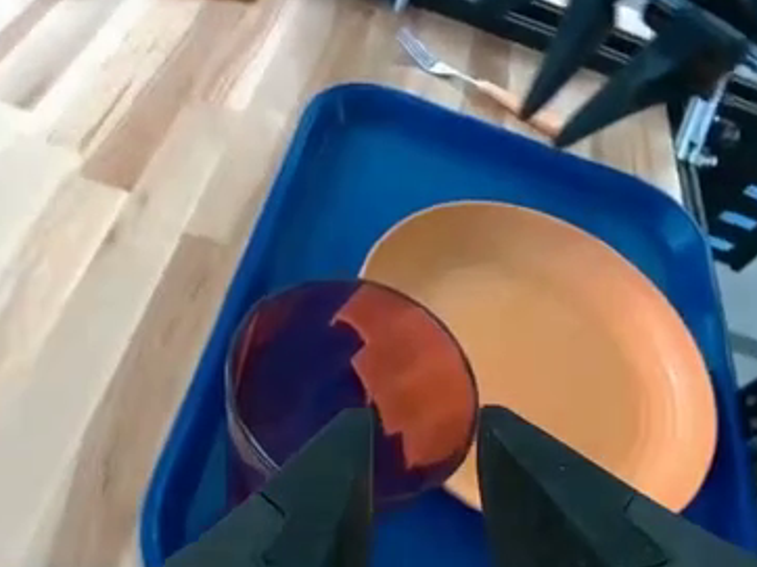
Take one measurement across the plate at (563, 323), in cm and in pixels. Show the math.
Real size: about 24.7 cm
Edge pixels: (387, 234), (716, 421)
Size in the image = sqrt((716 - 387)^2 + (421 - 234)^2) = 378 px
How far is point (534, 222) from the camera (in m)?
0.510
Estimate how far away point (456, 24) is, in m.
0.726
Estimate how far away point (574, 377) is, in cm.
47.8
